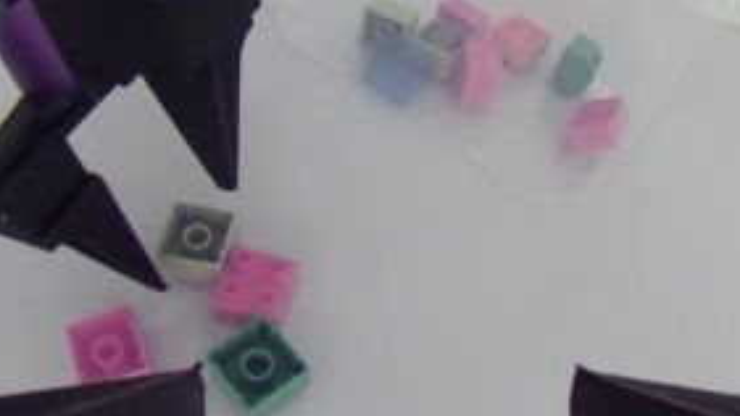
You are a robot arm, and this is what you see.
The width of the pink brick @ (256, 277) is 33 mm.
A straight line from the green brick @ (256, 367) to the magenta brick @ (596, 119) would be 193 mm long.
